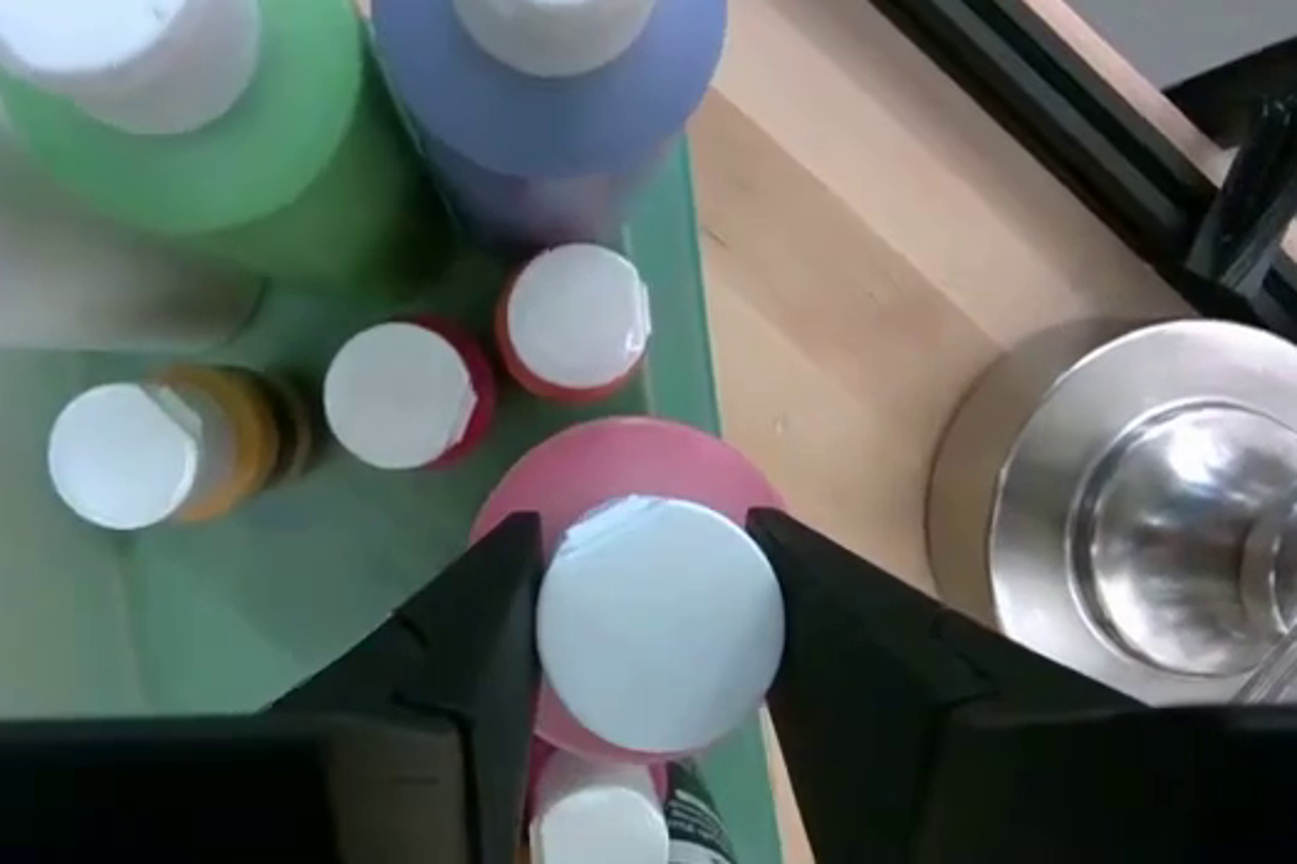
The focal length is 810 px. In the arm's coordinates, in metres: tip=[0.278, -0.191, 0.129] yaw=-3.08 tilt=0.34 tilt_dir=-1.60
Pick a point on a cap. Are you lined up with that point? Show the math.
Cap: pixel (134, 45)
Where the gripper would land: (662, 552)
Error right in the picture ≈ -0.057 m
Error up in the picture ≈ 0.056 m
Picture right, in the arm's axes = (cos(yaw), sin(yaw)) = (cos(-3.08), sin(-3.08)) = (-0.998, -0.062)
Picture up, in the arm's axes = (-sin(yaw), cos(yaw)) = (0.062, -0.998)
Move = error right × picture right + error up × picture up = -0.057 × (-0.998, -0.062) + 0.056 × (0.062, -0.998) = (0.060, -0.052) m
New position = tip + move = (0.278, -0.191) + (0.060, -0.052) = (0.338, -0.243) m
Length of the move = √(0.060² + (-0.052)²) = 0.079 m
Lined up (within 0.02 m)? 0.079 ≥ 0.02, so no
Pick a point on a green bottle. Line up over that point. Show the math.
Green bottle: pixel (201, 110)
Where the gripper would land: (662, 552)
Error right in the picture ≈ -0.057 m
Error up in the picture ≈ 0.055 m
Picture right, in the arm's axes = (cos(yaw), sin(yaw)) = (cos(-3.08), sin(-3.08)) = (-0.998, -0.062)
Picture up, in the arm's axes = (-sin(yaw), cos(yaw)) = (0.062, -0.998)
Move = error right × picture right + error up × picture up = -0.057 × (-0.998, -0.062) + 0.055 × (0.062, -0.998) = (0.060, -0.051) m
New position = tip + move = (0.278, -0.191) + (0.060, -0.051) = (0.338, -0.242) m
Length of the move = √(0.060² + (-0.051)²) = 0.079 m
Lined up to begin with (within 0.02 m)? 0.079 ≥ 0.02, so no
